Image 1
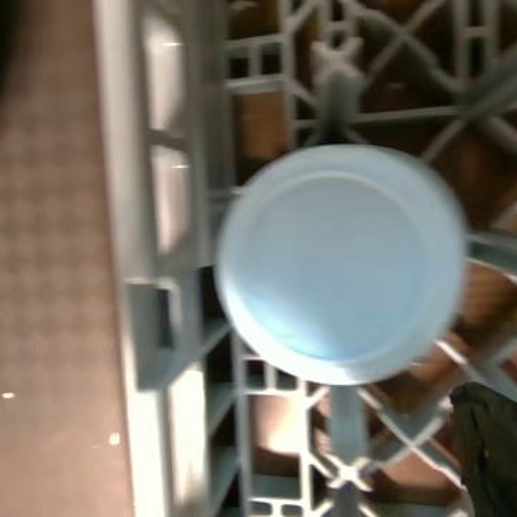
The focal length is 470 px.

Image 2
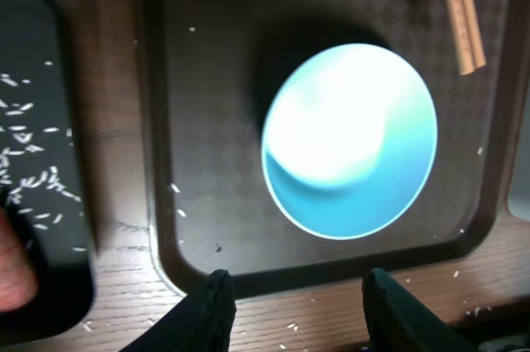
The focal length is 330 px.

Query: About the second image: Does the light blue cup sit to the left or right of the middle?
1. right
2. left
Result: 1.
